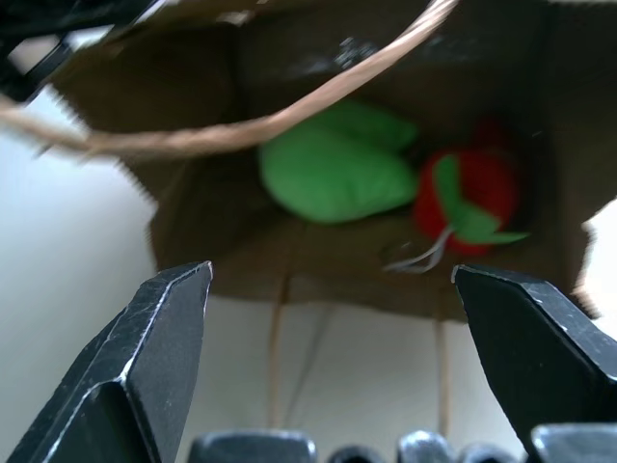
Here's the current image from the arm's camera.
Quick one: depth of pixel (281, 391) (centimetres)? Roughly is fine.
About 19 centimetres
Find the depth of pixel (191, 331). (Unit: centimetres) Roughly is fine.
About 8 centimetres
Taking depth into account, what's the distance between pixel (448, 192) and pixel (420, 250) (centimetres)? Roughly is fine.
About 4 centimetres
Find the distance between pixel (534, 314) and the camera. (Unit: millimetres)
About 69 millimetres
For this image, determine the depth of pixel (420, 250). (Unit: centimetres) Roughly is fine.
About 21 centimetres
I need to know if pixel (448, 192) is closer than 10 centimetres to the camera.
No
